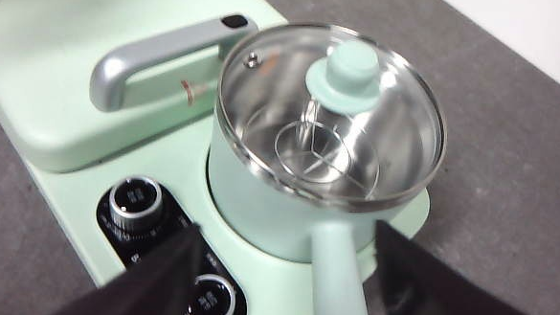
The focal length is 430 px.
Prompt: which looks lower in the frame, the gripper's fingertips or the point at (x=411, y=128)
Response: the gripper's fingertips

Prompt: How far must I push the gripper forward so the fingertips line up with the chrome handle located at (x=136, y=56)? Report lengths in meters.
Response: 0.189 meters

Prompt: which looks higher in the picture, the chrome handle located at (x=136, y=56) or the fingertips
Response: the chrome handle located at (x=136, y=56)

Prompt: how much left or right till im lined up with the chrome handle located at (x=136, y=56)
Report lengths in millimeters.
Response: 103 millimeters to the left

